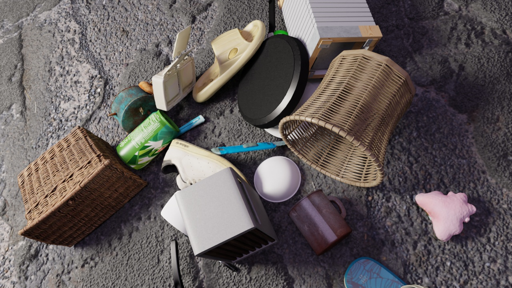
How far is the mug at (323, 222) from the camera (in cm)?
75.9
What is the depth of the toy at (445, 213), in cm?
72.0
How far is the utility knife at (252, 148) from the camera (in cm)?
84.2
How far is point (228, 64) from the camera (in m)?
0.872
